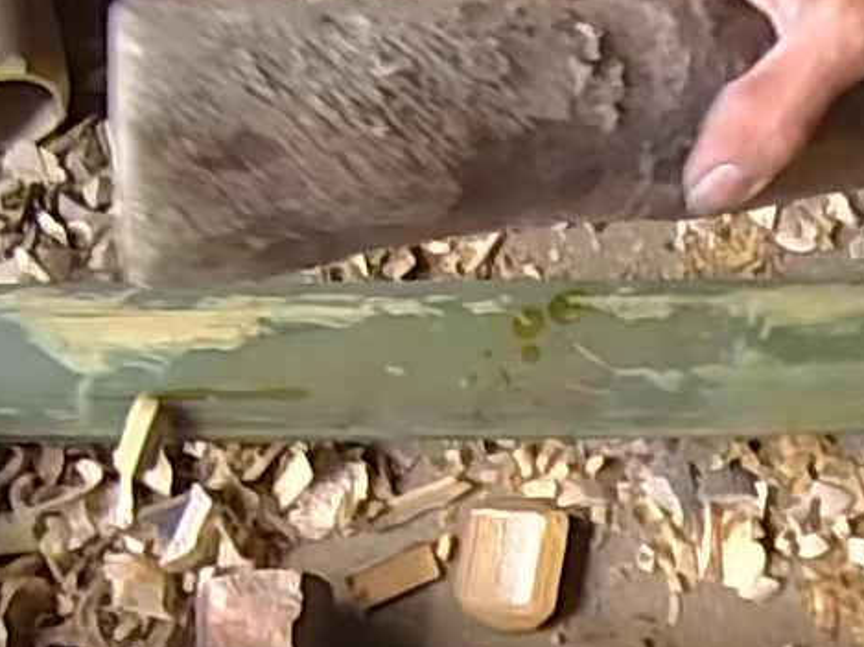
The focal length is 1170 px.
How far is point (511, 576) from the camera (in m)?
0.452
